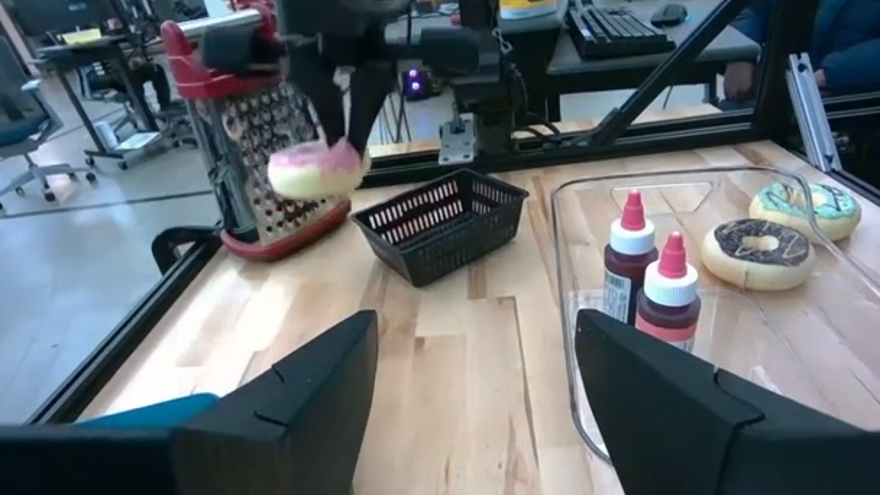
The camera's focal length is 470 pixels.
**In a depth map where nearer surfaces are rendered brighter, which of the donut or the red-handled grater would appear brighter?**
The donut

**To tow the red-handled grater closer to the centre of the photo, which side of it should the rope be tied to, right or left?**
Right

